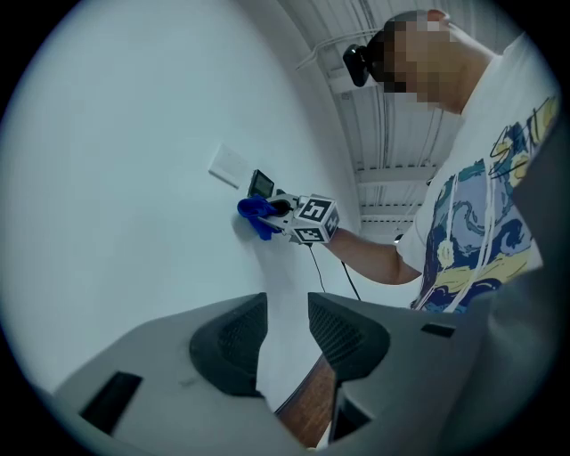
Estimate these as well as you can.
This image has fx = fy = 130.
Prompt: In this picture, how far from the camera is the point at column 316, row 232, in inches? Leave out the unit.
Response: 9.9

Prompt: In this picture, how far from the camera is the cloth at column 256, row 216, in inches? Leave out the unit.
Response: 12.4

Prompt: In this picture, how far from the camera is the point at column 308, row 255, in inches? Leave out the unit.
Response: 26.6

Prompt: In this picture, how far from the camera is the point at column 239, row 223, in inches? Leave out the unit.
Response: 13.2

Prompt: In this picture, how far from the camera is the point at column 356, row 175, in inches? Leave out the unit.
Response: 96.8

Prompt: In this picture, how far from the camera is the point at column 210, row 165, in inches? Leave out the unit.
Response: 10.2

